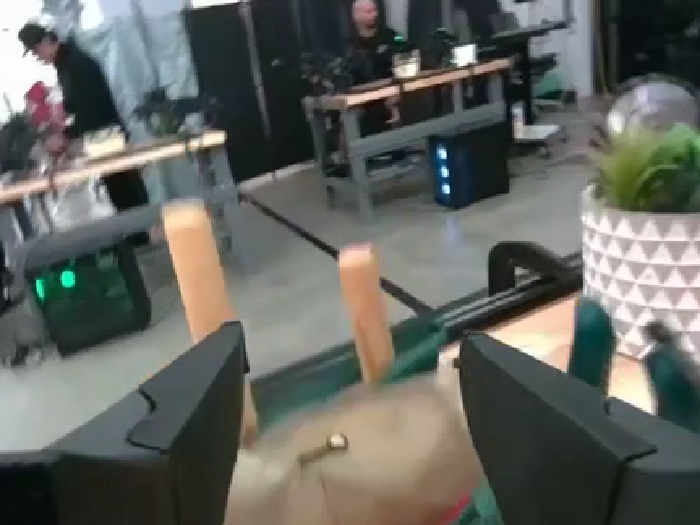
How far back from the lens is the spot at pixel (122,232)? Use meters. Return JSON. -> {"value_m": 2.612}
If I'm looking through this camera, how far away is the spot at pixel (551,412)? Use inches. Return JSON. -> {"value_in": 2.9}
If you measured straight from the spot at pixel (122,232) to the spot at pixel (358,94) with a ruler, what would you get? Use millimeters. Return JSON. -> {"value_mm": 1610}
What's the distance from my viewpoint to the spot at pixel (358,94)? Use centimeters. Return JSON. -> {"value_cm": 321.7}
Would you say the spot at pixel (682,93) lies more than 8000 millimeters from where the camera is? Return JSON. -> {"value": false}
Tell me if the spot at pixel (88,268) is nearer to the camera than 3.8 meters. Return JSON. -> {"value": true}
